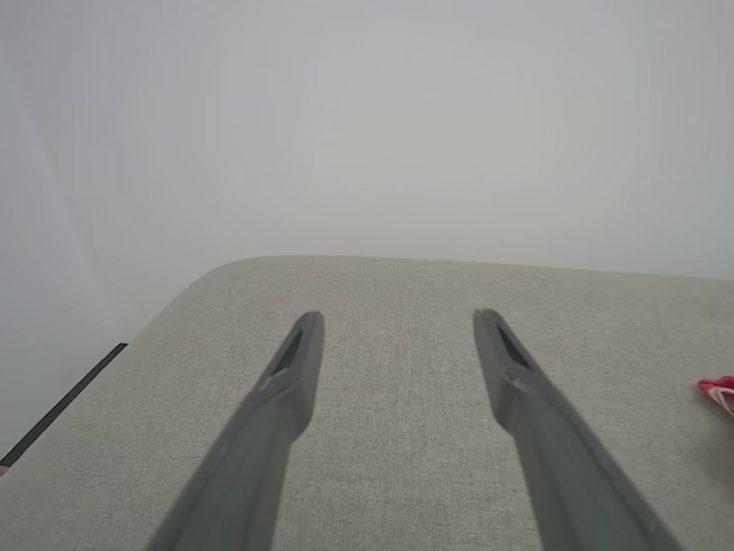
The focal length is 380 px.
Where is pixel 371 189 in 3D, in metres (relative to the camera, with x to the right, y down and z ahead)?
(0.004, -0.137, 0.580)

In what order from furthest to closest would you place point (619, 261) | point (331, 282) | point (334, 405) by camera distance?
1. point (619, 261)
2. point (331, 282)
3. point (334, 405)

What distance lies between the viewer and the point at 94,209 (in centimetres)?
63.7

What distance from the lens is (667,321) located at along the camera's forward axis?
0.330 metres

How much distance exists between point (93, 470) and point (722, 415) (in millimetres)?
438

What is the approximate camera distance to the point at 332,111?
52.7 cm

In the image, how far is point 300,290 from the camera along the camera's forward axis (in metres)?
0.431

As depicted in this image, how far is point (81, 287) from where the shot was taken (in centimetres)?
71.6

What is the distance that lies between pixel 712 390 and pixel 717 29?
1.630 ft

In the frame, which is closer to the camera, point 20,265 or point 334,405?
point 334,405

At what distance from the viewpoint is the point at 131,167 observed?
59.6 cm

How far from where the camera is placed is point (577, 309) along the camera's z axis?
14.11 inches

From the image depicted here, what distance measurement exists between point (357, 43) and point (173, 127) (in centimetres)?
30.1

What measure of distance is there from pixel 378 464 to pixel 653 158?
1.937 feet

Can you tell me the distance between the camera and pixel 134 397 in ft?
1.001

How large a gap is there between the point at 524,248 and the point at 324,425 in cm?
47.6

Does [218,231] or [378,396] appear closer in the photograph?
[378,396]

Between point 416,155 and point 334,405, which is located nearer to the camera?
point 334,405

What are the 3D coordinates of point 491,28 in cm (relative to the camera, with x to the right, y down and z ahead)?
(15.9, -32.3, 45.3)

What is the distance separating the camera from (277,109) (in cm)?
53.3

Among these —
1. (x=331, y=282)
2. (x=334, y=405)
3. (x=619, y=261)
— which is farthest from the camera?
(x=619, y=261)

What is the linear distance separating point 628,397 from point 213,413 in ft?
1.031

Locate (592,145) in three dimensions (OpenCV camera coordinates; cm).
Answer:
(33.4, -19.4, 51.5)
